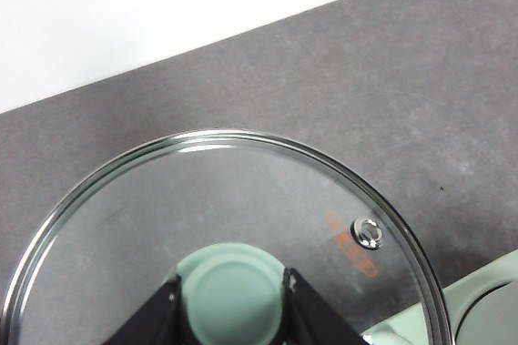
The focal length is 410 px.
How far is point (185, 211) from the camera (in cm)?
40.0
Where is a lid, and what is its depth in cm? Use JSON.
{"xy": [259, 197], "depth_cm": 41.4}
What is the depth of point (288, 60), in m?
0.518
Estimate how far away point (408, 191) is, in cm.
43.5
